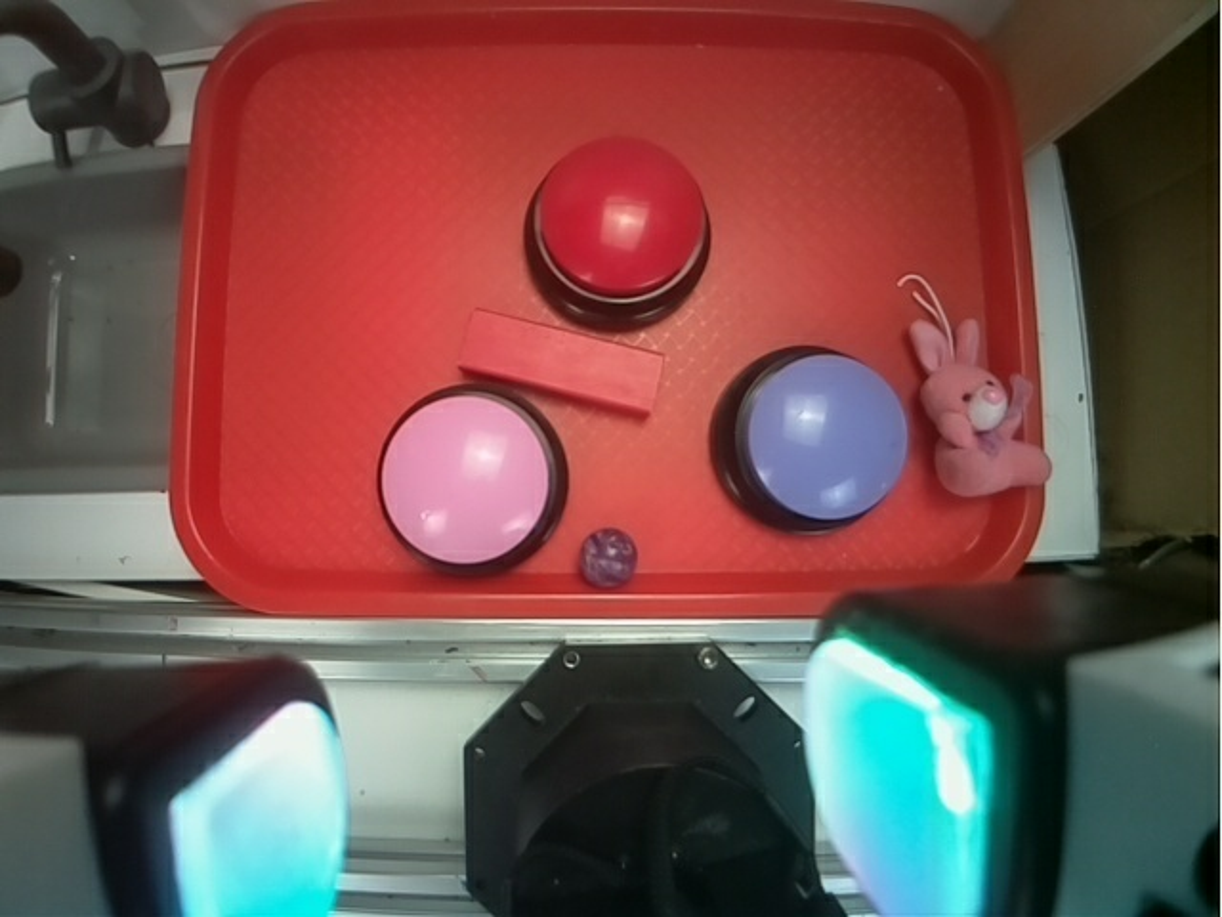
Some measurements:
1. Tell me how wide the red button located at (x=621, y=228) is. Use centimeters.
approximately 7.3 cm
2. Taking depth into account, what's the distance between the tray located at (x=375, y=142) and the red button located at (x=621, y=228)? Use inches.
approximately 5.5 in
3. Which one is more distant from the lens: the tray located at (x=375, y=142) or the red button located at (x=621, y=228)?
the tray
